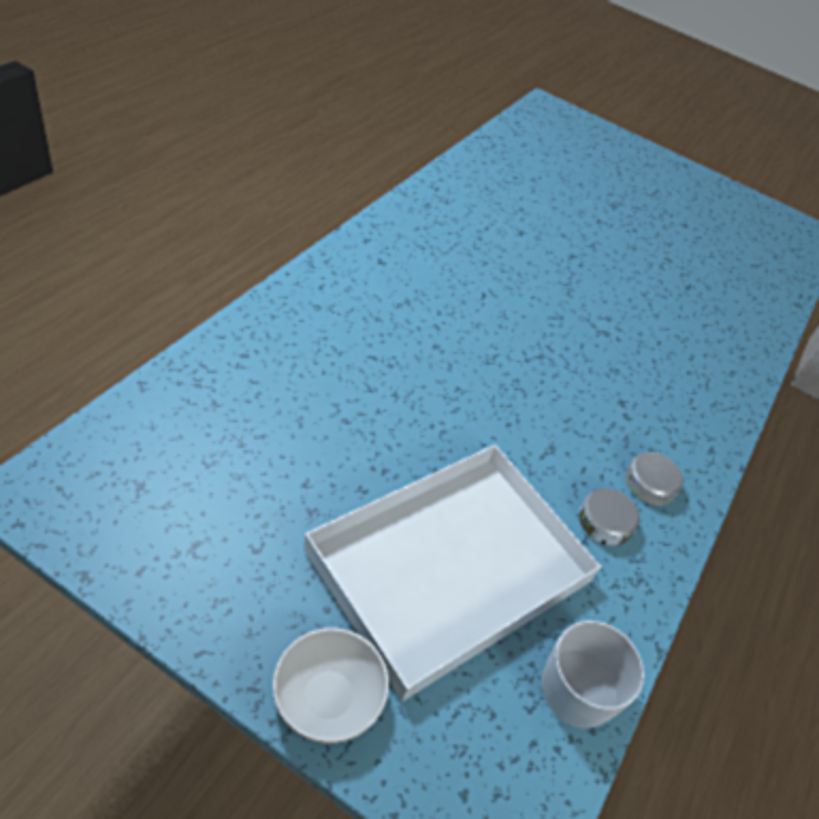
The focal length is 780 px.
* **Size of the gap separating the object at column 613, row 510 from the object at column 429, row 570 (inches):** 2 in
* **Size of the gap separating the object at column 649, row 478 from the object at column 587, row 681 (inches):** 11 in
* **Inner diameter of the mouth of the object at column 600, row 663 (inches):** 4 in
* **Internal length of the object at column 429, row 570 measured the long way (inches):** 13 in
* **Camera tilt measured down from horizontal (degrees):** 48 degrees
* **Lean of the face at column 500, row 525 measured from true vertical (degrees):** 90 degrees
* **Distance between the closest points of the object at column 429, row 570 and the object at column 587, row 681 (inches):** 2 in
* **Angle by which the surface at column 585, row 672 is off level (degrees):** 0 degrees
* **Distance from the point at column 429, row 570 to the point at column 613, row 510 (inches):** 12 in
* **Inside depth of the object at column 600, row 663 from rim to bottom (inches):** 3 in
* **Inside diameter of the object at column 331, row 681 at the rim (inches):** 5 in
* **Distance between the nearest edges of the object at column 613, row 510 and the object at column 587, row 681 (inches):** 7 in
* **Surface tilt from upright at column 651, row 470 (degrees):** 90 degrees
